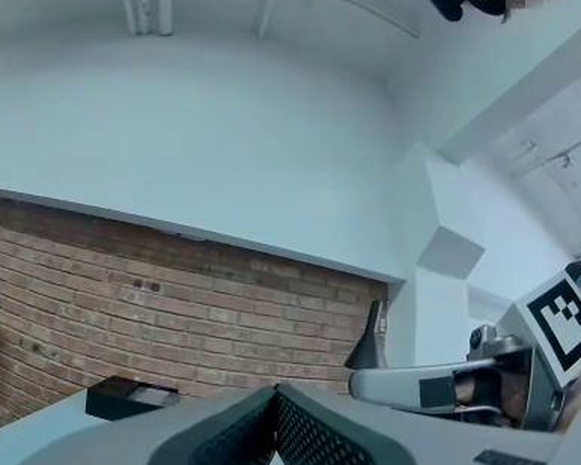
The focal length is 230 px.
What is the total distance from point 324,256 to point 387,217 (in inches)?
17.14

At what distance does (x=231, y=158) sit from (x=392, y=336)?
41.52 inches

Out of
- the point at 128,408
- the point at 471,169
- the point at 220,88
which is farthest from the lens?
the point at 471,169

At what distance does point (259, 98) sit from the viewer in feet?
3.718

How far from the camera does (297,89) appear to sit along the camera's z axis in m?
1.272

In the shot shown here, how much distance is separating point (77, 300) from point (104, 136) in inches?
26.83

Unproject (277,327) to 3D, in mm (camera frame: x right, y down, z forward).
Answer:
(-49, 371, 833)

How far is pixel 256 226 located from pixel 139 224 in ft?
1.584

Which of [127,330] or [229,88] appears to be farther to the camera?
[229,88]

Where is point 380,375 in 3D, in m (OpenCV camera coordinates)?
(0.061, 0.092, 0.125)

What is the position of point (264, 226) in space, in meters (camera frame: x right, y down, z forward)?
(-0.097, -0.024, 0.840)

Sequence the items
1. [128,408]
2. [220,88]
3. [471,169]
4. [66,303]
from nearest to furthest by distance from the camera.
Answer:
[128,408] < [66,303] < [220,88] < [471,169]

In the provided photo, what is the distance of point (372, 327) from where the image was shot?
694mm

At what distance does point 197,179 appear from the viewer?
2.728 ft

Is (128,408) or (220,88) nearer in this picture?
(128,408)

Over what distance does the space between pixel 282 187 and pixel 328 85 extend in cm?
97.0

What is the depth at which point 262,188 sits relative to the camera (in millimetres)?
905

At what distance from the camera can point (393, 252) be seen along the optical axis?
101.0cm

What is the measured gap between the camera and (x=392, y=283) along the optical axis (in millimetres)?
1049

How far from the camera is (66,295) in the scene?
2.010 ft

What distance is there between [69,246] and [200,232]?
0.566 m

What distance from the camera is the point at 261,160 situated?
962mm

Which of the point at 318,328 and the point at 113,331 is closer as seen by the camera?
the point at 113,331
